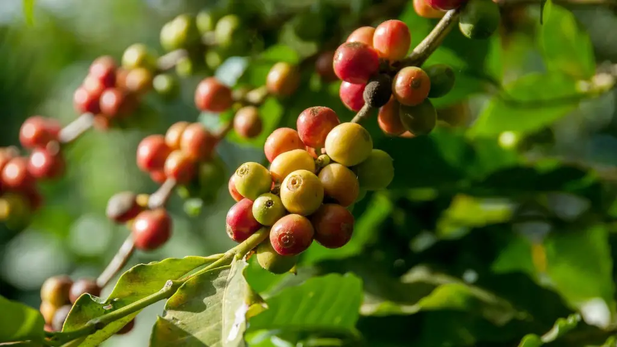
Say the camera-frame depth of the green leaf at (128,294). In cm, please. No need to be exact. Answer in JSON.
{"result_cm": 28}
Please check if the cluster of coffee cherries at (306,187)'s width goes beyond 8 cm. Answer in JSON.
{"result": false}
